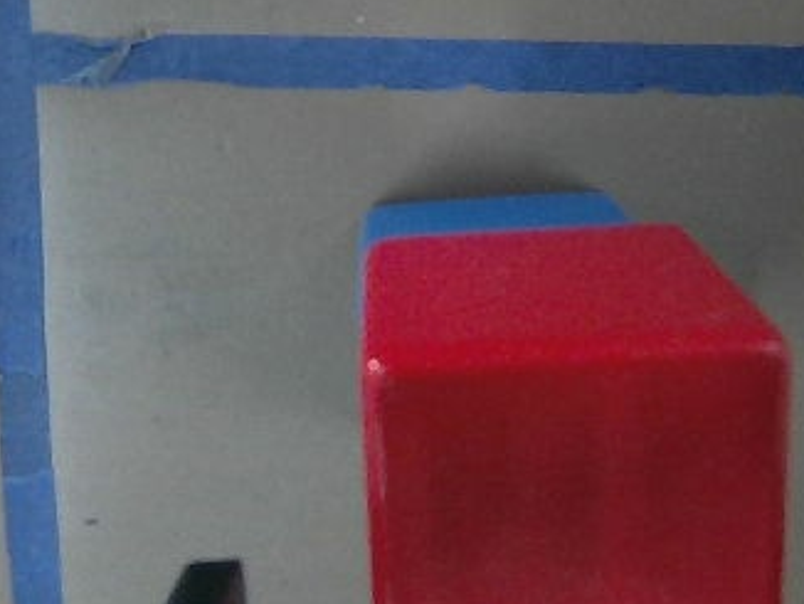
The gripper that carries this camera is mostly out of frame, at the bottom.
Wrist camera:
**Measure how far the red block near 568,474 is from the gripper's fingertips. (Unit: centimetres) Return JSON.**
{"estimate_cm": 3.3}

